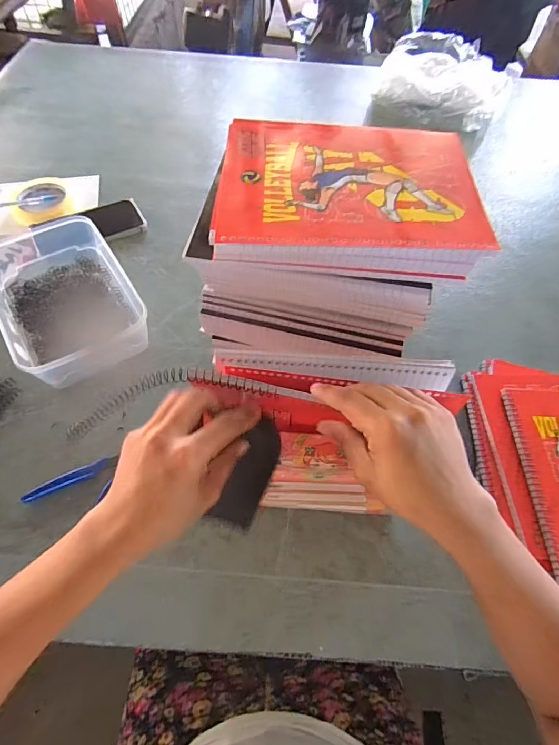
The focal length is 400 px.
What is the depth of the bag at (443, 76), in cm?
91.3
